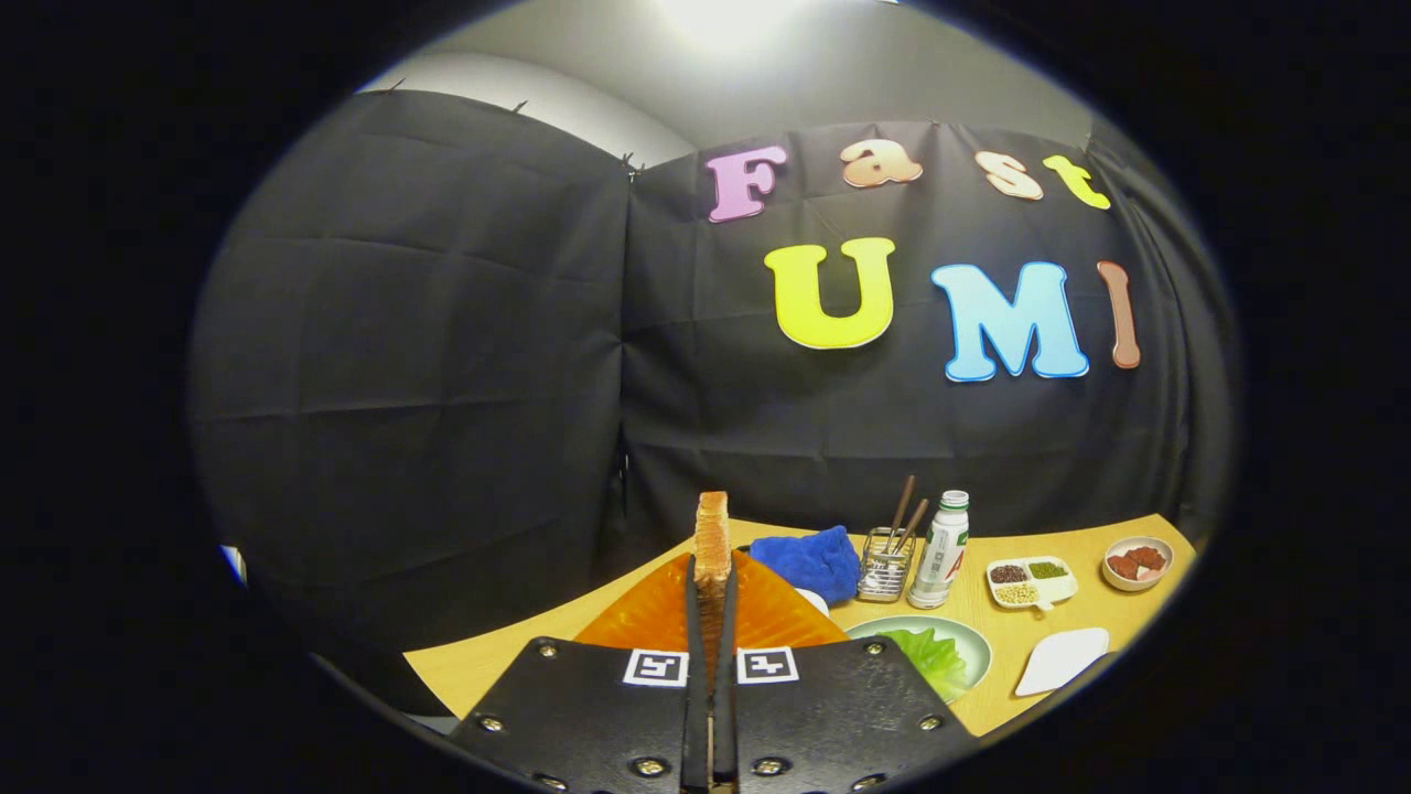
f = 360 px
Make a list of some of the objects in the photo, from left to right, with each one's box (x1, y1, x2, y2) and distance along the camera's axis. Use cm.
1. blue cloth: [750, 525, 861, 605], 46.8 cm
2. yellow letter U: [764, 237, 895, 348], 83.9 cm
3. wire utensil holder: [857, 527, 915, 603], 41.8 cm
4. white bottle: [907, 490, 969, 609], 35.8 cm

